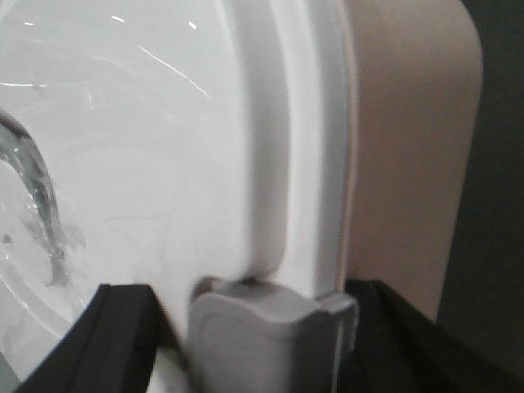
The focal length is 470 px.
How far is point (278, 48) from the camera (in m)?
0.08
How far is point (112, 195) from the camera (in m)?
0.11
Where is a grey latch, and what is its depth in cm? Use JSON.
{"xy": [269, 346], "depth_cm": 7.9}
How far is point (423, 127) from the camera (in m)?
0.10
